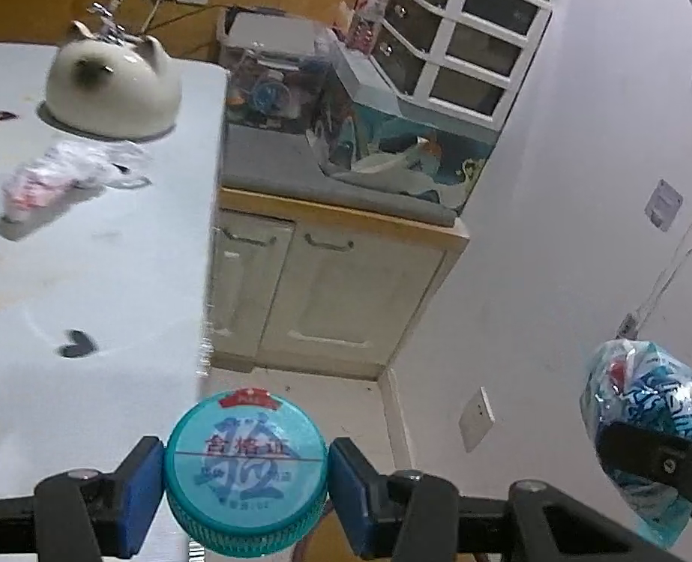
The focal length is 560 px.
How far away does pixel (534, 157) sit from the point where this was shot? Maybe 99.6 centimeters.
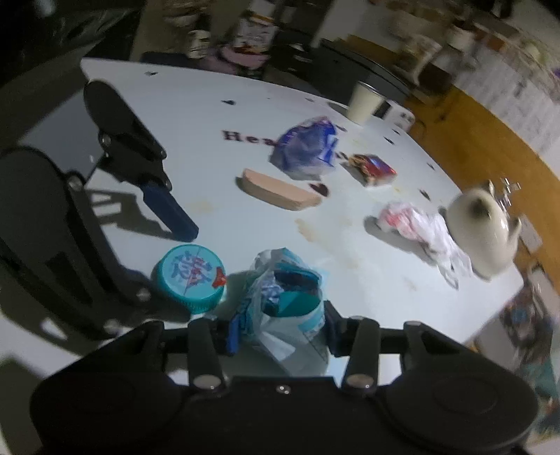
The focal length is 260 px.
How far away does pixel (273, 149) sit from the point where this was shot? Maybe 35.2 centimeters.
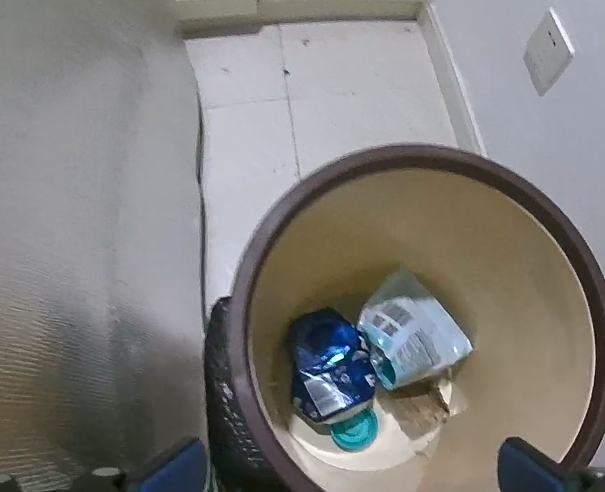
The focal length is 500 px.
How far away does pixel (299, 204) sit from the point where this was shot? Maybe 29.3 centimeters.
